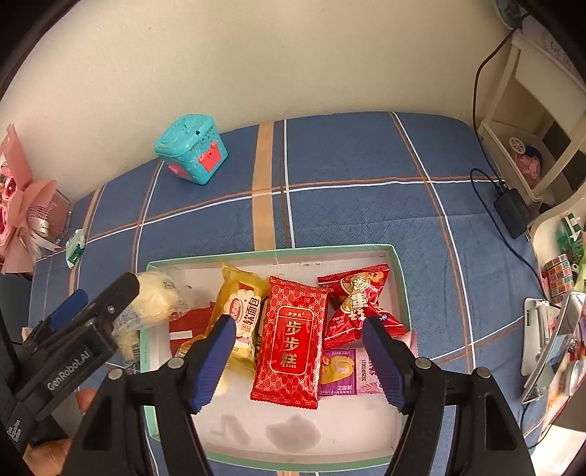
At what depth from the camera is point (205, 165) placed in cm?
28.5

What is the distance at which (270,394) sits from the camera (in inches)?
6.72

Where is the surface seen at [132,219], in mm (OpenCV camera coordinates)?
(-280, -65, 306)

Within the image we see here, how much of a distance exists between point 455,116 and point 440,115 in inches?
2.30

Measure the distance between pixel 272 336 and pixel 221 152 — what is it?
27.1 centimetres

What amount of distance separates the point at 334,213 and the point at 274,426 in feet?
0.820

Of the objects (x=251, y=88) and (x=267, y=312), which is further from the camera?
(x=251, y=88)

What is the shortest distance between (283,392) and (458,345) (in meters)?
0.198

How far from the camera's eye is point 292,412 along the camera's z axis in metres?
0.194

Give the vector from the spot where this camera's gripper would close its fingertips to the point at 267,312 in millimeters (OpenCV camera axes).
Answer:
(-26, 11, 63)

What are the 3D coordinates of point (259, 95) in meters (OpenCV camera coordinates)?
(-0.064, -0.282, 0.313)

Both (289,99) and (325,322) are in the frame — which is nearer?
(325,322)

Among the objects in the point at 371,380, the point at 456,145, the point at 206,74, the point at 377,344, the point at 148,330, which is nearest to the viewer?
the point at 377,344

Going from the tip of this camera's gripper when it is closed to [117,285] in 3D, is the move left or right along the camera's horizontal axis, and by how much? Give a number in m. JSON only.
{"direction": "left", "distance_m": 0.118}

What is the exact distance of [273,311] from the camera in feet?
0.633

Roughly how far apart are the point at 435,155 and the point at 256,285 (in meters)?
0.328

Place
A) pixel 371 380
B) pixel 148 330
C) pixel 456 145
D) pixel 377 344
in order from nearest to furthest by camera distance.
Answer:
pixel 377 344 < pixel 371 380 < pixel 148 330 < pixel 456 145

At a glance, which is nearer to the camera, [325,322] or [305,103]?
[325,322]

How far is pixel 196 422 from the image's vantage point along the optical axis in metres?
0.196

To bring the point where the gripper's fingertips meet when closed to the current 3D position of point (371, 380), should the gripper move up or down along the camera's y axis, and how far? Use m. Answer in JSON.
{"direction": "down", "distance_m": 0.068}

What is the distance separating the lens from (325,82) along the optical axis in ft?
0.972

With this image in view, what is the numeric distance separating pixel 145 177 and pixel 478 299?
22.16 inches

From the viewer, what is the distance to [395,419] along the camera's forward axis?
0.576 ft

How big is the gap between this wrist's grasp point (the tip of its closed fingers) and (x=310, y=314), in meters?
0.065

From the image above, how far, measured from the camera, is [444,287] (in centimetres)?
21.8

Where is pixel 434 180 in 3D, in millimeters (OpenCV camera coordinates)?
(197, -111, 265)

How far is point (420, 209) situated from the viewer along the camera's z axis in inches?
9.89
